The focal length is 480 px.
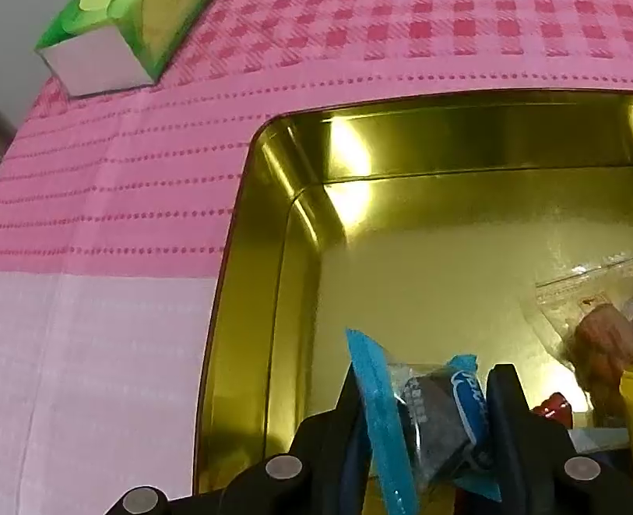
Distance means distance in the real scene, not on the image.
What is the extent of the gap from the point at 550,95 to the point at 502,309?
0.266 feet

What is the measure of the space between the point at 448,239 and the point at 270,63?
0.539 feet

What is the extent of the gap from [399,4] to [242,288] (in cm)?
21.6

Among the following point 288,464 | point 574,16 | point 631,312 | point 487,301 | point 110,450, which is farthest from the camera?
point 574,16

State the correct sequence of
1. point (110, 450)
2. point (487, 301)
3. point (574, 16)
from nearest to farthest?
point (487, 301) < point (110, 450) < point (574, 16)

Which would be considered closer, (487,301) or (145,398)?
(487,301)

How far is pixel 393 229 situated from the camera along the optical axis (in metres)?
0.194

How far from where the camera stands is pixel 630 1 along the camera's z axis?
22.4cm

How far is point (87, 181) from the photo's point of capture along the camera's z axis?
278 millimetres

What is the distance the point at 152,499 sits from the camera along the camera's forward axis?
0.075m

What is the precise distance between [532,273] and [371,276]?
63 millimetres

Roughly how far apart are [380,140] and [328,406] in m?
0.103

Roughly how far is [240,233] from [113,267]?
11.3 centimetres

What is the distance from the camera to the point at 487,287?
0.172 m

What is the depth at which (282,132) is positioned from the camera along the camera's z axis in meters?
0.181

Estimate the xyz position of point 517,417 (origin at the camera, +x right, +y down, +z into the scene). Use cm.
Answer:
(4.0, 3.3, 8.8)

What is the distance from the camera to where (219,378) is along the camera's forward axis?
0.468ft

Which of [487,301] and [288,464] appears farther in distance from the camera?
[487,301]

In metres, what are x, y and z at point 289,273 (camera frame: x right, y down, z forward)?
(-0.011, 0.006, 0.193)

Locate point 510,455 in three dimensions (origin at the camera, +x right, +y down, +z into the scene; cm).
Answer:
(3.4, 3.7, 7.9)

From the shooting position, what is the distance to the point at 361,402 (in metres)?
0.103

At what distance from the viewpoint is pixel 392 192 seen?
0.661 feet

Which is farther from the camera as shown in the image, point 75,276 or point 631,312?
point 75,276
